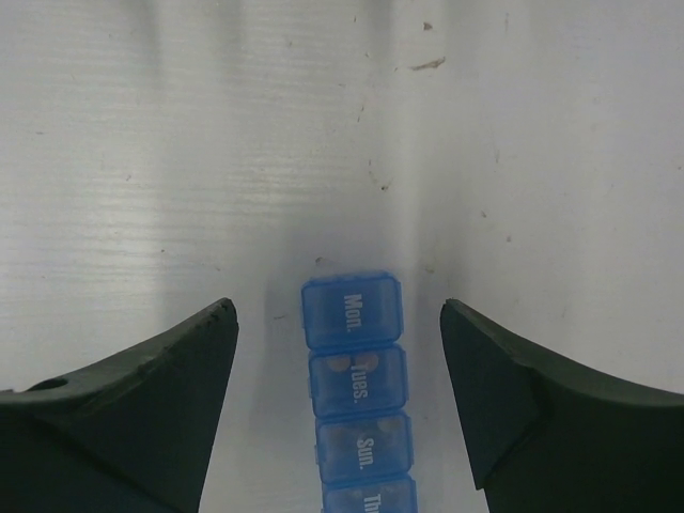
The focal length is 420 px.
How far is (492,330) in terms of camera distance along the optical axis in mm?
111

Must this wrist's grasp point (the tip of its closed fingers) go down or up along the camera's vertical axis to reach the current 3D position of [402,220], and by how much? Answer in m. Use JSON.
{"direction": "up", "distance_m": 0.035}

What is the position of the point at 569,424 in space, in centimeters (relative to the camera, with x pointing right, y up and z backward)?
(3.7, -2.7, -6.7)

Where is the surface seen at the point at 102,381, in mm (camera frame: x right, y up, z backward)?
(-45, -23, -77)

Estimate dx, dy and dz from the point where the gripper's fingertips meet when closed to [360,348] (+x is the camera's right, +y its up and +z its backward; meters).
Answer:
(0.008, -0.018, -0.015)

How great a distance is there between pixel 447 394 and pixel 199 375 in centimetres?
12.5

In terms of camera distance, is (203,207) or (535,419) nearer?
(535,419)

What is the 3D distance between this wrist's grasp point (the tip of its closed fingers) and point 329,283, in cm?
1.5

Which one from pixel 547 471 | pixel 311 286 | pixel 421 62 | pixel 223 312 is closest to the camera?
pixel 547 471

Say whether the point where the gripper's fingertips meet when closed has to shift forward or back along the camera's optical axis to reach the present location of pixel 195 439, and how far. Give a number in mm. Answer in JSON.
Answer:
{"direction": "back", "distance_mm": 42}

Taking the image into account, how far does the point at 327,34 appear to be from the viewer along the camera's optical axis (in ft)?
0.574

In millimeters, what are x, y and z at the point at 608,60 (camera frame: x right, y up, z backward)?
(122, 92, -190)

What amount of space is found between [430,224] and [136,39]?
145 mm

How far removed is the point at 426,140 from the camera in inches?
7.22

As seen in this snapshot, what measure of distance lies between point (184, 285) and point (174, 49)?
3.84 inches

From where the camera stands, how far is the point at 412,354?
0.625 ft

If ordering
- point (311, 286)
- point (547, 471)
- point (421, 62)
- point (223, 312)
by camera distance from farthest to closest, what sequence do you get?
point (421, 62)
point (311, 286)
point (223, 312)
point (547, 471)

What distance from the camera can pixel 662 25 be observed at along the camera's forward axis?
191mm

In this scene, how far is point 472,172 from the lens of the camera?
18.7 centimetres

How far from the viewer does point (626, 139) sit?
194mm

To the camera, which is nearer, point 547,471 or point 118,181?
point 547,471

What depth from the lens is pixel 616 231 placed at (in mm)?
197

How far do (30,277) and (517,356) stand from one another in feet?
0.609

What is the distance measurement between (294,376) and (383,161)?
0.103 metres

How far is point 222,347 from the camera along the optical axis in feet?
0.433

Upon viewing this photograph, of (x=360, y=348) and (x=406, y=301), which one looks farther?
(x=406, y=301)

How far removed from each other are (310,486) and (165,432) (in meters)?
0.123
